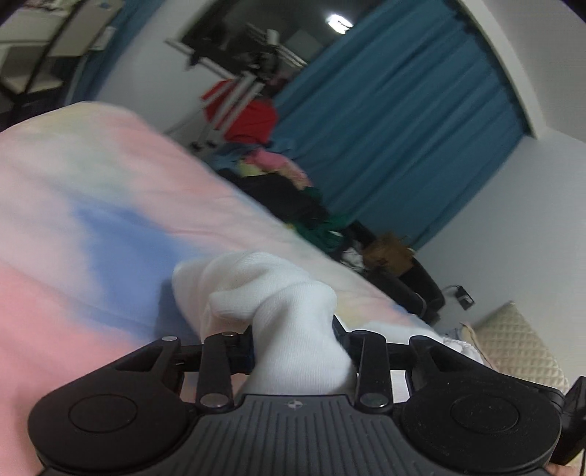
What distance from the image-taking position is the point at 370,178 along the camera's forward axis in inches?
74.60

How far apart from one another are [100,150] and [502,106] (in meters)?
2.657

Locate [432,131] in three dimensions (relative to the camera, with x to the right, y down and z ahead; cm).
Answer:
(98.6, -92.5, 170.6)

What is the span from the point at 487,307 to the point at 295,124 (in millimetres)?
1759

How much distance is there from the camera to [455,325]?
167.3cm

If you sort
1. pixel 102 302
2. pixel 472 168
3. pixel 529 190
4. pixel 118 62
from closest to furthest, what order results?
1. pixel 102 302
2. pixel 118 62
3. pixel 529 190
4. pixel 472 168

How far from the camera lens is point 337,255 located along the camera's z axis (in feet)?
4.881

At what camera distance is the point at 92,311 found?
0.250m

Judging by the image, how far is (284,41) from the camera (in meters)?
1.478

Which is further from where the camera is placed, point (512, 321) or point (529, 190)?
point (529, 190)

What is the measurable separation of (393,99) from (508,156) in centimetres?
129.1

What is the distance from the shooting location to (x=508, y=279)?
1475 mm

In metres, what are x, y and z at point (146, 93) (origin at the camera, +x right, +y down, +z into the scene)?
(-1.038, -1.115, 1.424)

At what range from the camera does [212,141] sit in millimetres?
1341

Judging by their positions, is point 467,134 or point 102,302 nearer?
point 102,302

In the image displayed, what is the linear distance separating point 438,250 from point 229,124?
186.0 cm

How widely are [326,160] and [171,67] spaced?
1.274 metres

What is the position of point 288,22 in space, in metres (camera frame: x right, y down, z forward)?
(-0.068, -1.635, 1.405)

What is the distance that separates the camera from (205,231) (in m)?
0.525

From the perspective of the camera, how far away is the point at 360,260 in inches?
71.47

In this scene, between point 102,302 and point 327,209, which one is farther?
point 327,209

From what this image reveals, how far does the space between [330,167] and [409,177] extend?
616 millimetres

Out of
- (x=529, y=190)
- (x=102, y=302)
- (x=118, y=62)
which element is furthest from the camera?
(x=529, y=190)
